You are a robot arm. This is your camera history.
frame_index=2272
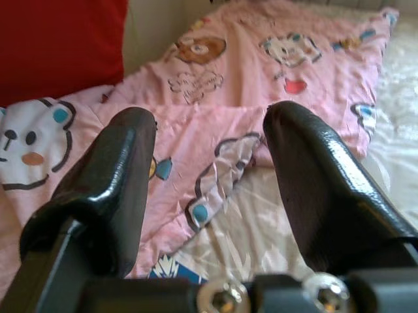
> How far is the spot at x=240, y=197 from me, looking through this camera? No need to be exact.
It's 0.46 m away.
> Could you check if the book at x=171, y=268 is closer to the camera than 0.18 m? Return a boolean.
false
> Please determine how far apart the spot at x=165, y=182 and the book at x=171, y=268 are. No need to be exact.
Estimated: 0.13 m.
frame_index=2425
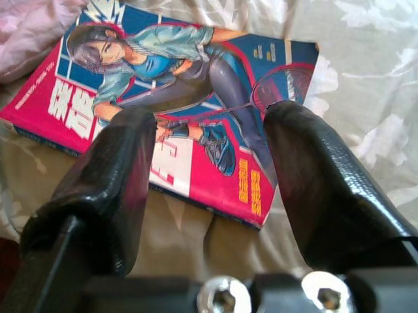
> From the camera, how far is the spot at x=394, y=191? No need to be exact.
The spot at x=394, y=191 sits about 0.17 m away.
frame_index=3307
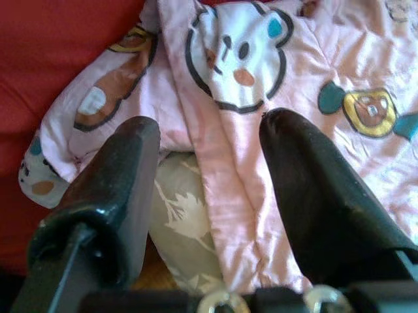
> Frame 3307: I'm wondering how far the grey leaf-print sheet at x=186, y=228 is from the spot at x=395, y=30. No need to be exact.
About 0.49 m apart.
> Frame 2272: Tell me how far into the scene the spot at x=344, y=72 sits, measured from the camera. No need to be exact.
Somewhere near 0.71 m.
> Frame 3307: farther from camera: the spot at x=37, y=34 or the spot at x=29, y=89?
The spot at x=29, y=89 is more distant.
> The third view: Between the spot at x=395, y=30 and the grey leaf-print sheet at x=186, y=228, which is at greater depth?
The spot at x=395, y=30 is further.
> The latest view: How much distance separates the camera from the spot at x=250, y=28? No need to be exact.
It's about 0.37 m away.
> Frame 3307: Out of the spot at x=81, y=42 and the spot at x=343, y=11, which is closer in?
Should be the spot at x=81, y=42.
